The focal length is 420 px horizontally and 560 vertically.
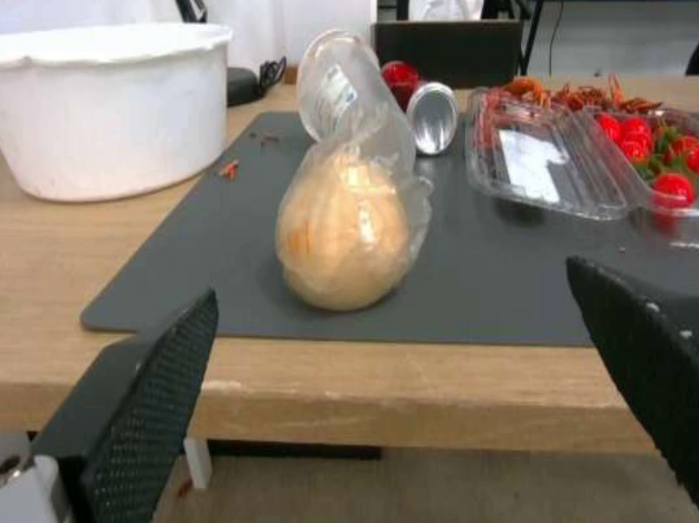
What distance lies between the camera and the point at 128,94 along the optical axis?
325 millimetres

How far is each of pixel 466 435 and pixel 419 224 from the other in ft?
0.32

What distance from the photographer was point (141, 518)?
78 millimetres

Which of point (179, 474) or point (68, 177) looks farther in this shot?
point (179, 474)

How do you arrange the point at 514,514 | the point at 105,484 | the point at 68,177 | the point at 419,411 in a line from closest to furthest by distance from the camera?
the point at 105,484 → the point at 419,411 → the point at 68,177 → the point at 514,514

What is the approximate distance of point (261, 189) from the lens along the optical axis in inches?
14.63

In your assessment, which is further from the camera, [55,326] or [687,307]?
[55,326]

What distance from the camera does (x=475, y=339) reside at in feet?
0.69

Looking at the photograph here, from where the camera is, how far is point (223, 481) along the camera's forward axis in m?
1.13

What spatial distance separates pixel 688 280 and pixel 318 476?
1.03 metres

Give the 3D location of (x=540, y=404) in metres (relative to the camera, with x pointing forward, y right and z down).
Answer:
(0.180, 0.082, 0.046)

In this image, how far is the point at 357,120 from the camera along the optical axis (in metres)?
0.24

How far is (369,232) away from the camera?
0.708ft

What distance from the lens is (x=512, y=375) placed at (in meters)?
0.19

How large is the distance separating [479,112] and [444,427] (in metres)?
0.29

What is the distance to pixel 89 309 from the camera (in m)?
0.24

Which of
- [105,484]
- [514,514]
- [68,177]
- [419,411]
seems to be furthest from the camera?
[514,514]

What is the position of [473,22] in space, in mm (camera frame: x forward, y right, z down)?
(644, 192, -277)

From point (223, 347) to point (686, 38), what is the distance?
3341 millimetres

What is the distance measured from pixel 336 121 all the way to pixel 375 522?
904 millimetres

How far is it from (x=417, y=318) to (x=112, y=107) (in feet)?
0.87

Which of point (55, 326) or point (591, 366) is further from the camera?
point (55, 326)

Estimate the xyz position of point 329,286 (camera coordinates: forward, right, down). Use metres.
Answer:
(0.218, -0.010, 0.009)
